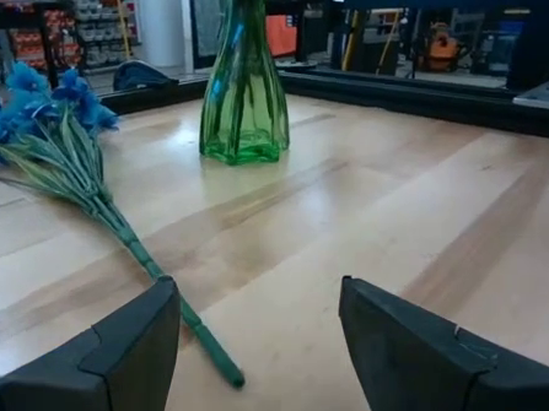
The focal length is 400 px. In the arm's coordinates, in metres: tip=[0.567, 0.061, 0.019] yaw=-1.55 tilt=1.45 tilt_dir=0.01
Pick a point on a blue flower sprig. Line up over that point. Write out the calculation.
Blue flower sprig: pixel (64, 147)
Going straight down, the gripper lands at: (257, 351)
Error right in the image ≈ -0.106 m
Error up in the image ≈ 0.143 m
Image right, in the arm's axes = (cos(yaw), sin(yaw)) = (cos(-1.55), sin(-1.55)) = (0.021, -1.000)
Image up, in the arm's axes = (-sin(yaw), cos(yaw)) = (1.000, 0.021)
Move = error right · image right + error up · image up = -0.106 · (0.021, -1.000) + 0.143 · (1.000, 0.021) = (0.141, 0.109) m
New position = tip + move = (0.567, 0.061) + (0.141, 0.109) = (0.708, 0.170) m
Distance to move = √(0.141² + 0.109²) = 0.178 m
Already lined up (within 0.02 m)? 0.178 ≥ 0.02, so no
